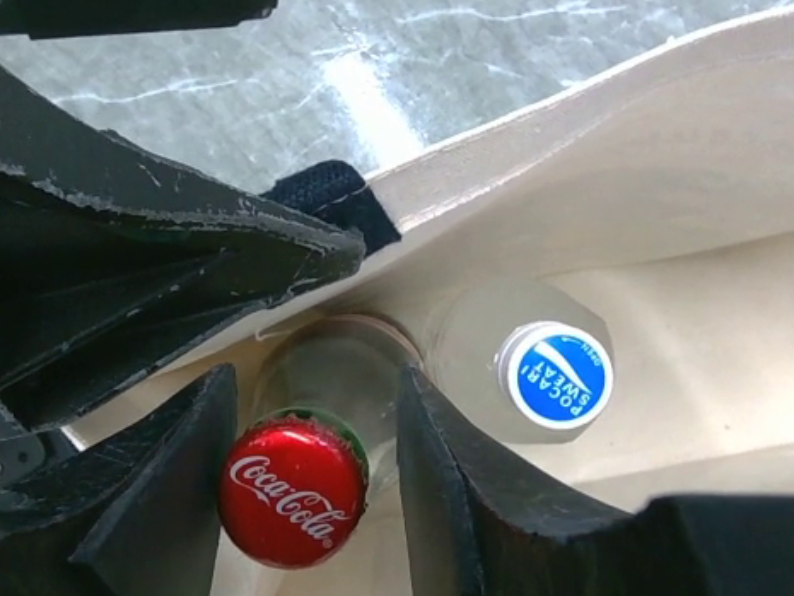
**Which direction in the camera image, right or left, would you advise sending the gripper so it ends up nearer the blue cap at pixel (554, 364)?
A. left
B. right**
B

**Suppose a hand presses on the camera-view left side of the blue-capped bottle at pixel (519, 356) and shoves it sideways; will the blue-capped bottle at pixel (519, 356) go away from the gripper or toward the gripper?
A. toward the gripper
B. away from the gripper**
B

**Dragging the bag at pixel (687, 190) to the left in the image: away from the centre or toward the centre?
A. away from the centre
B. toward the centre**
B

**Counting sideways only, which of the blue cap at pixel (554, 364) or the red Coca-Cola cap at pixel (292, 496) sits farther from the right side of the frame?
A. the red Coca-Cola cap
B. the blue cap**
A

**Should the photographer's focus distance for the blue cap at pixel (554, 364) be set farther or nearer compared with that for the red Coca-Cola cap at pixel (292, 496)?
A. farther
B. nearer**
A

